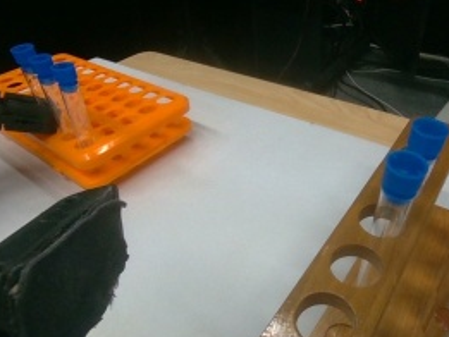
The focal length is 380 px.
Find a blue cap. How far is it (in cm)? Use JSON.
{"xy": [429, 129], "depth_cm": 16.8}
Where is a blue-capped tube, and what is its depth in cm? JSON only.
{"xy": [62, 69], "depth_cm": 26.9}
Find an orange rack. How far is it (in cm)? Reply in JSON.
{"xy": [141, 122], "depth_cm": 33.7}
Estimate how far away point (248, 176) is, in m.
0.34
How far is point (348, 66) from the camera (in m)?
1.95
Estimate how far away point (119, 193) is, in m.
0.34
